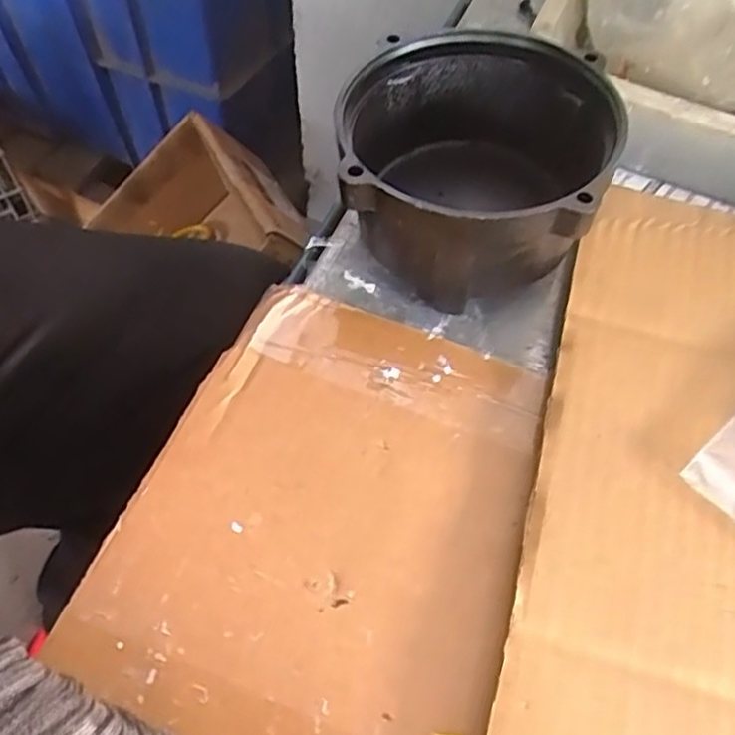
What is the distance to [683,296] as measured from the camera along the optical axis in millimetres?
350

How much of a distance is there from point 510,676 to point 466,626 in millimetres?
26

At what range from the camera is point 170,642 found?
26.2 cm

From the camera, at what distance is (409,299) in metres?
0.363

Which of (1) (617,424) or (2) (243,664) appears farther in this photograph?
(1) (617,424)

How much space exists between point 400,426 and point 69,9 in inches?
27.79

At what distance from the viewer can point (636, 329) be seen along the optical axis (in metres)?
0.342

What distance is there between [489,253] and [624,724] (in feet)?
0.643

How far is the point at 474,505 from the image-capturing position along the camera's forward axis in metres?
0.290

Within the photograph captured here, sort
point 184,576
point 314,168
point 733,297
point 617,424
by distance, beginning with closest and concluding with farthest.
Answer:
1. point 184,576
2. point 617,424
3. point 733,297
4. point 314,168

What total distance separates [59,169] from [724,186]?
87.7 centimetres

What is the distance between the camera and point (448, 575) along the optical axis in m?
0.277

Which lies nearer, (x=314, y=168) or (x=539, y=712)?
(x=539, y=712)

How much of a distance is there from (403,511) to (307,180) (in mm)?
631

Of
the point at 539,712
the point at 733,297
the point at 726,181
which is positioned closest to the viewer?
the point at 539,712

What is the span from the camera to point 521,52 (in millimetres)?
364

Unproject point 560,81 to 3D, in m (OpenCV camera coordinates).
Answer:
(0.097, -0.145, 0.354)

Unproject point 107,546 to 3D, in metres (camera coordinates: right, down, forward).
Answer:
(-0.104, 0.071, 0.279)

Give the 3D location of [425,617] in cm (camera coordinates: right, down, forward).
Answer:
(2.3, 9.7, 27.1)

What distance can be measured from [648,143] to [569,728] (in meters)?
0.293

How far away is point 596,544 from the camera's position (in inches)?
11.07

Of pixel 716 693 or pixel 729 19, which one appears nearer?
pixel 716 693

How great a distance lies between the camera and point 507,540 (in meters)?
0.279
